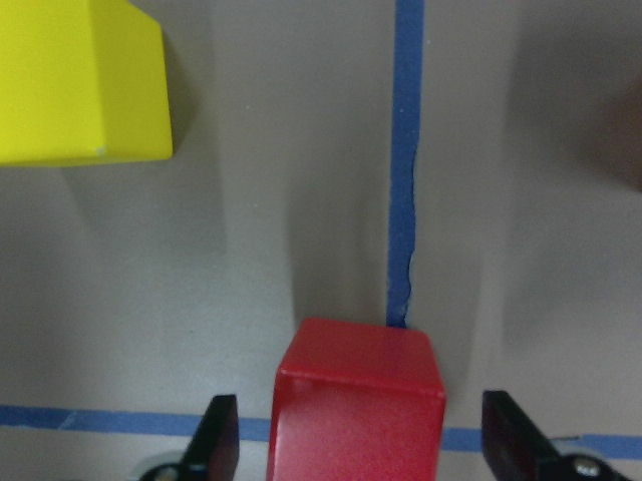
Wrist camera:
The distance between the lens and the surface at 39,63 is 12.8 cm.
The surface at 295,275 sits 18.0 cm from the camera.
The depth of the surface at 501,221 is 17.0 cm.
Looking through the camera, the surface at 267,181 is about 17.6 cm away.
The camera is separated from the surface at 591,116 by 16.1 cm.
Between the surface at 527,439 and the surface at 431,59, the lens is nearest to the surface at 527,439.
